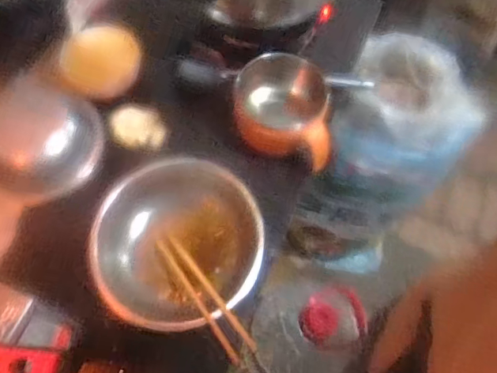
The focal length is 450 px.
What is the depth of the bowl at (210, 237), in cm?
62.5
